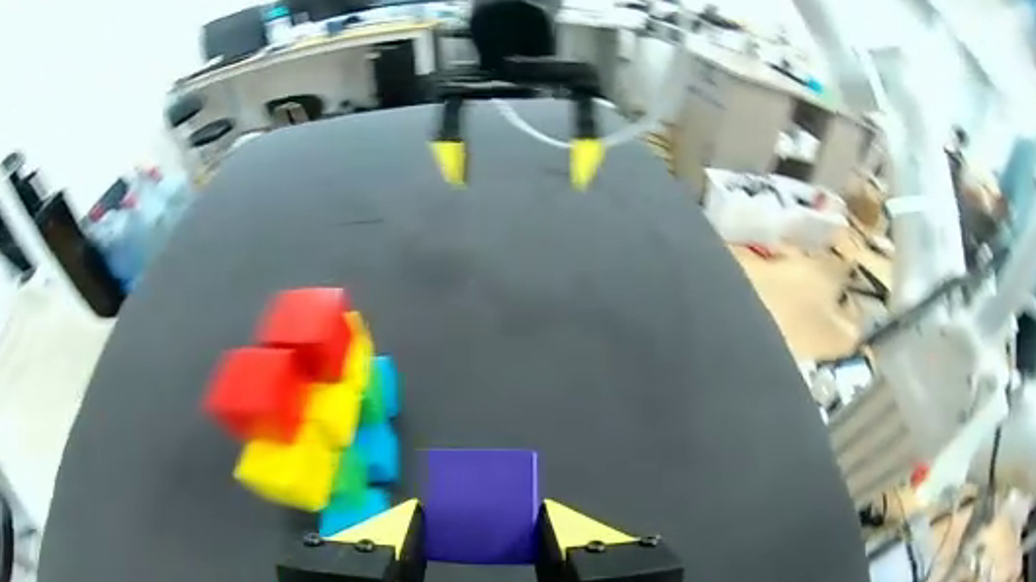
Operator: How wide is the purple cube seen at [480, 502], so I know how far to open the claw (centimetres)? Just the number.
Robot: 3.0
